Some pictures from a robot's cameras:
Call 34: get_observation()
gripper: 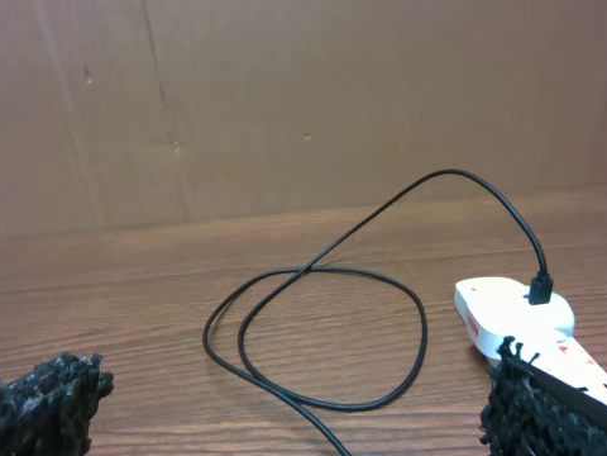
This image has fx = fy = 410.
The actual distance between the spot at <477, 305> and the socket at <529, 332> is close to 41 mm.
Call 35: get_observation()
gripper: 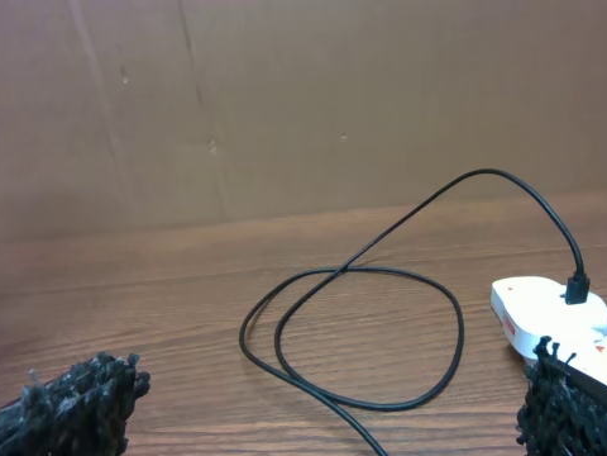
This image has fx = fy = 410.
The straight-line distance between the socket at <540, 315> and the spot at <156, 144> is 541 mm.
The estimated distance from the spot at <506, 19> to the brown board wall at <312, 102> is 274 mm.
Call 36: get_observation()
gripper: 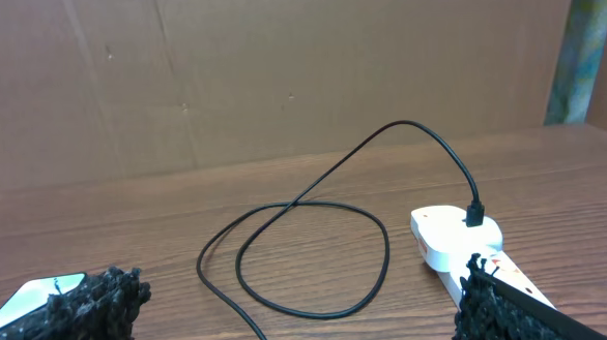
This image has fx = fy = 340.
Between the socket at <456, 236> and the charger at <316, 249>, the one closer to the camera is the socket.
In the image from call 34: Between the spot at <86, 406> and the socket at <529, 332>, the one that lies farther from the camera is the socket at <529, 332>.
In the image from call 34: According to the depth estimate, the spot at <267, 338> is 382 mm from the camera.
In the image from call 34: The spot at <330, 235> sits 556 mm from the camera.
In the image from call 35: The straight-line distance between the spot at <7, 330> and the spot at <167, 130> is 314 mm.
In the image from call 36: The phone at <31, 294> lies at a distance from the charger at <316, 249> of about 324 mm.
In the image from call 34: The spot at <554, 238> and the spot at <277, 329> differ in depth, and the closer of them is the spot at <277, 329>.
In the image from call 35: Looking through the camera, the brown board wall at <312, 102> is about 574 mm away.
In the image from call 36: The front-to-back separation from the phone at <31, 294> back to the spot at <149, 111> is 226 mm.
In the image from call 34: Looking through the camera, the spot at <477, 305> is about 320 mm away.
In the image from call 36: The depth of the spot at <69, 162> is 643 mm.
